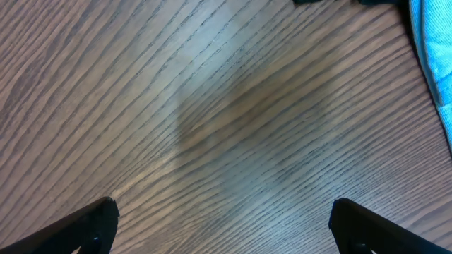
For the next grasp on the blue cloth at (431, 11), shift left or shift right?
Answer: Right.
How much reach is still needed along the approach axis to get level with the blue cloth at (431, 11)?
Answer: 7.7 cm.
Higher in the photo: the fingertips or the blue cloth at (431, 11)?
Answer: The blue cloth at (431, 11).
